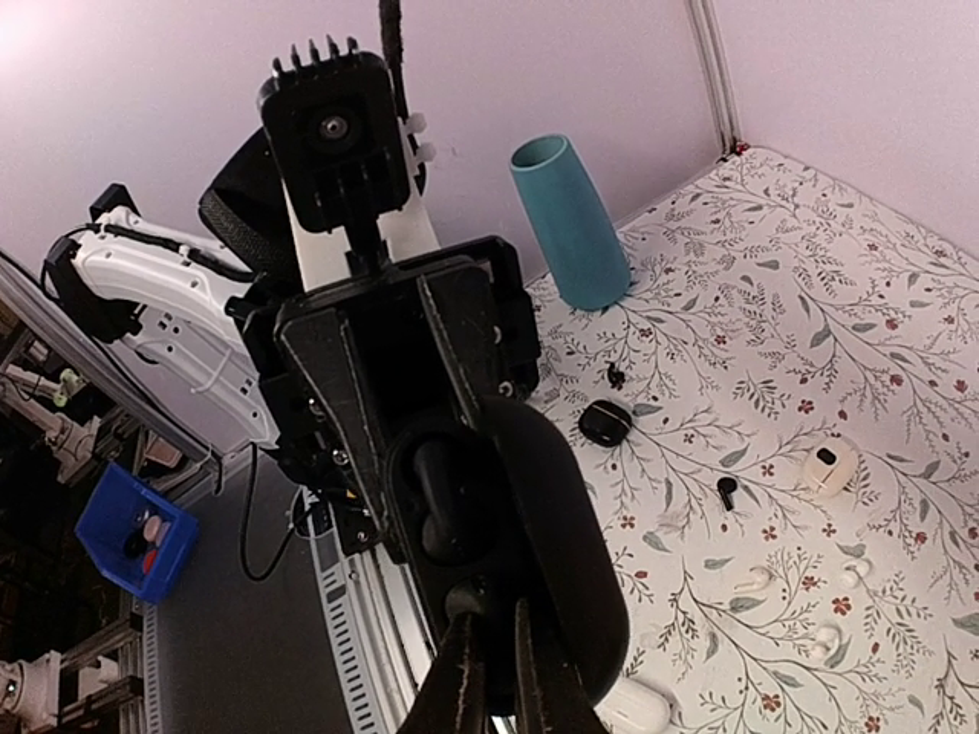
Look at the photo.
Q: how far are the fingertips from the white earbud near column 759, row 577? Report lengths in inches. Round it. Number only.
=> 15
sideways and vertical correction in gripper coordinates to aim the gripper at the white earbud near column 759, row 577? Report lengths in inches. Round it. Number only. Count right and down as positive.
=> (9, 9)
